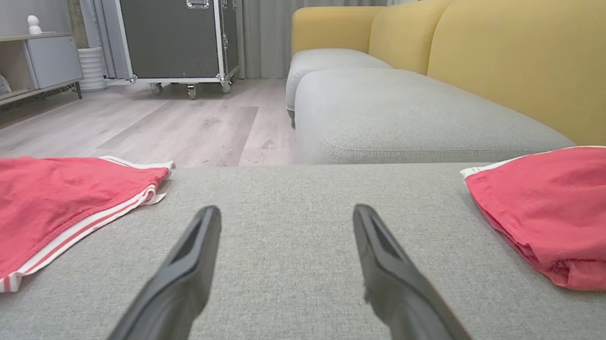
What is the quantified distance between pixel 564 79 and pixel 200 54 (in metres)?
2.296

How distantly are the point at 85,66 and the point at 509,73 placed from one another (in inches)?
121.29

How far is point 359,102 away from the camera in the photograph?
0.893 metres

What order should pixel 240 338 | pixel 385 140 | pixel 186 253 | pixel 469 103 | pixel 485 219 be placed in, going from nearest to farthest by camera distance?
1. pixel 186 253
2. pixel 240 338
3. pixel 485 219
4. pixel 385 140
5. pixel 469 103

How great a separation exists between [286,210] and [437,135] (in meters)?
0.474

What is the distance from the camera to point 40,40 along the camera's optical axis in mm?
2198

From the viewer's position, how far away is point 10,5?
7.717 ft

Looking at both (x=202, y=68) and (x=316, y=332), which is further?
(x=202, y=68)

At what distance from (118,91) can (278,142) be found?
2.017 meters

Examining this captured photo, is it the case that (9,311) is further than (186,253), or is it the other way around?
(9,311)

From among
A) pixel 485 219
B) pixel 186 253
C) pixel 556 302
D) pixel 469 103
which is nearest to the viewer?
pixel 186 253

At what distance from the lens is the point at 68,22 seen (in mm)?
2942

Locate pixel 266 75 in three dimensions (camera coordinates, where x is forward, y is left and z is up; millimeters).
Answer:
(3734, 398, 1023)

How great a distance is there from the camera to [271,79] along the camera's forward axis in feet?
11.910

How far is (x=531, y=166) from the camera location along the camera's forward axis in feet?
1.074

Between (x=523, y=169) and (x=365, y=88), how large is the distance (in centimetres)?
79.1

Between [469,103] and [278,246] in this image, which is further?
[469,103]

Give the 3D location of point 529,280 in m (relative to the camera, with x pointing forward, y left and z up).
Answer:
(0.252, -0.168, -0.082)

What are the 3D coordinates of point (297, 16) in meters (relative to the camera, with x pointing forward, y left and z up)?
(2.806, 0.044, 1.244)

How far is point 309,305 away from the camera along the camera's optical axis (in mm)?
228

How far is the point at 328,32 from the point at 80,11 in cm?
214.1

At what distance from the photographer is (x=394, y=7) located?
7.627 feet

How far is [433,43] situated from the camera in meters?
1.629
